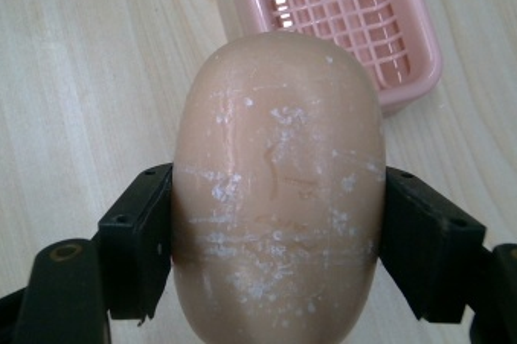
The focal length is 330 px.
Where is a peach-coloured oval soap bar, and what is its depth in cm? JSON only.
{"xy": [278, 197], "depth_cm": 7.1}
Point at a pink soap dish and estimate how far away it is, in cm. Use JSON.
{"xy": [365, 12], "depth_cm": 17.4}
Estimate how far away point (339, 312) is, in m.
0.075
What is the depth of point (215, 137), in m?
0.073
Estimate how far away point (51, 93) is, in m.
0.184
